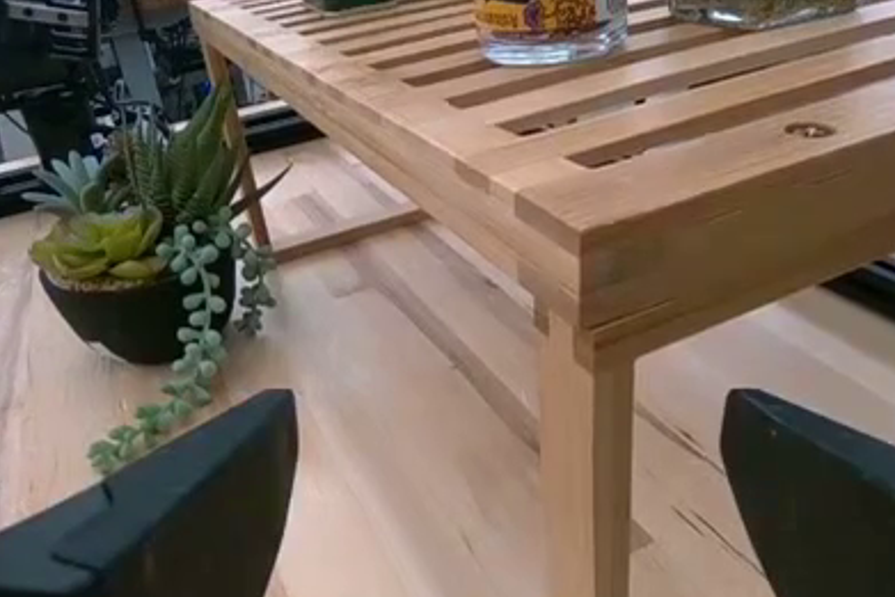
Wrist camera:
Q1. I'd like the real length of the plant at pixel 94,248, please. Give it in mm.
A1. Maybe 58 millimetres.

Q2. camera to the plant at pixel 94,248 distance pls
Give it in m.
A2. It's roughly 0.362 metres from the lens.

